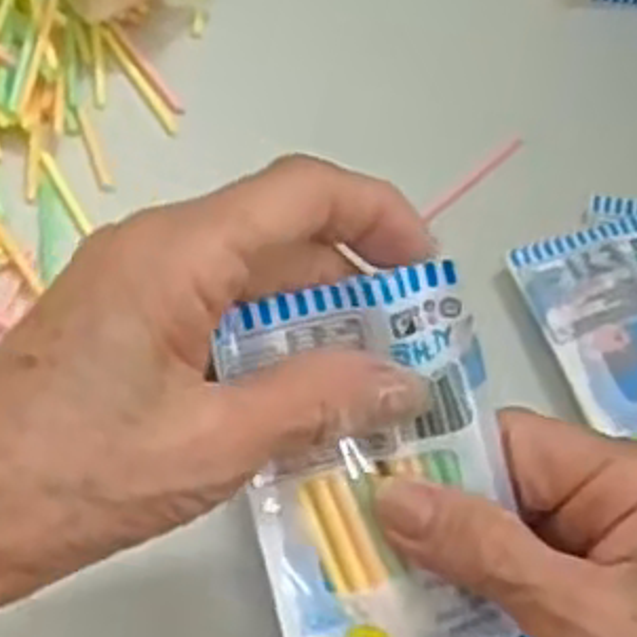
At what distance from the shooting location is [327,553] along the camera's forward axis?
296mm

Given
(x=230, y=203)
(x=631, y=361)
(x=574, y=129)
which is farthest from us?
(x=574, y=129)

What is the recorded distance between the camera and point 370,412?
28.2 cm

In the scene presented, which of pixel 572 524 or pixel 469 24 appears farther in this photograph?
pixel 469 24

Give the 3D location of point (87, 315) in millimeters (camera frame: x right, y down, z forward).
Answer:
(-45, -1, 243)

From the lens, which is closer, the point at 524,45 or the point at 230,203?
the point at 230,203

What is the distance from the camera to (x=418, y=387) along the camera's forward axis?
0.287 m

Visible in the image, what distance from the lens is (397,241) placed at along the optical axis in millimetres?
289

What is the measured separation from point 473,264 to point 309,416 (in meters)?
0.204

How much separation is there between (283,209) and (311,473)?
0.066 meters

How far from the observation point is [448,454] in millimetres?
299

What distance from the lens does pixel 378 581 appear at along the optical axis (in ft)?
0.977

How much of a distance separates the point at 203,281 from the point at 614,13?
34.1 cm

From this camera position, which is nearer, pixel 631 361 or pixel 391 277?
pixel 391 277

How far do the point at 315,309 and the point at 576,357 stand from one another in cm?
15.6

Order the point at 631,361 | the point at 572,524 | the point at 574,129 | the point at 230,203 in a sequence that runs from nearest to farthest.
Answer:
the point at 230,203, the point at 572,524, the point at 631,361, the point at 574,129

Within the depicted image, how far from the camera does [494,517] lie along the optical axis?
0.928ft

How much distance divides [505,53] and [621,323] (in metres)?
0.151

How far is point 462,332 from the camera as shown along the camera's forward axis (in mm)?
293

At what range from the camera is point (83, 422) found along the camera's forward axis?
238 millimetres

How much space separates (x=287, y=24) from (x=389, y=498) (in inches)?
11.73

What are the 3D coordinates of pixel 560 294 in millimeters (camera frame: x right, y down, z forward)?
(86, -9, 437)

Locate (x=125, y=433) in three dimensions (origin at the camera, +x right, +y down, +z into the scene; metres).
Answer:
(-0.038, 0.023, 0.242)
